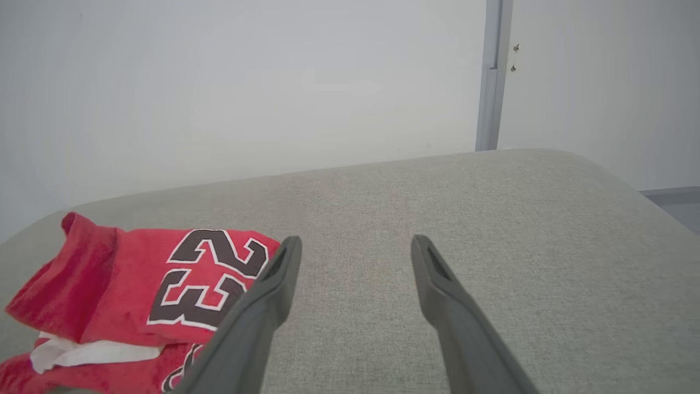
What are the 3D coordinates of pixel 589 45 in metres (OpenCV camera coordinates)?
(0.453, -0.285, 0.486)

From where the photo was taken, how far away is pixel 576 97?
0.543 metres

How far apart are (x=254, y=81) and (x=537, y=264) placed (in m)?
0.546

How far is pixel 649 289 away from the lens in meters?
0.179

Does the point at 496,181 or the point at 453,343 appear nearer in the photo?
the point at 453,343

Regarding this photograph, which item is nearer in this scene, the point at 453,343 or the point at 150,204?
the point at 453,343

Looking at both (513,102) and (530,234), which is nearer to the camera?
(530,234)

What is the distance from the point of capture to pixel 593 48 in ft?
1.604

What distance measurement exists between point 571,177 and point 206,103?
2.048ft

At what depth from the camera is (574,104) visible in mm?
552

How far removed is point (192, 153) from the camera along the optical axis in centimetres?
61.1

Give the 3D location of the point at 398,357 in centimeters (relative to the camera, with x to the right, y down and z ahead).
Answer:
(3.3, 10.7, 17.8)

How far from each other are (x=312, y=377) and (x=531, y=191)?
0.910 feet

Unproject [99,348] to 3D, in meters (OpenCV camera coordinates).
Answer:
(-0.190, 0.117, 0.197)

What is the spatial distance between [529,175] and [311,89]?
1.356 feet

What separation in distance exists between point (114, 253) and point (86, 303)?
43 millimetres

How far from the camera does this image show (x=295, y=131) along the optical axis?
591 millimetres

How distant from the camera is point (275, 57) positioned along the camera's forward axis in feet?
1.677

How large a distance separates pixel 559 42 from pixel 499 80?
0.119 metres

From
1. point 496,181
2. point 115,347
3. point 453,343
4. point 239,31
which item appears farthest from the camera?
point 239,31

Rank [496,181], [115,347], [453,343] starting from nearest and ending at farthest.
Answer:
[453,343] → [115,347] → [496,181]

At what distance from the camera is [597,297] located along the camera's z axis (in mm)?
183

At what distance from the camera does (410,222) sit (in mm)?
274
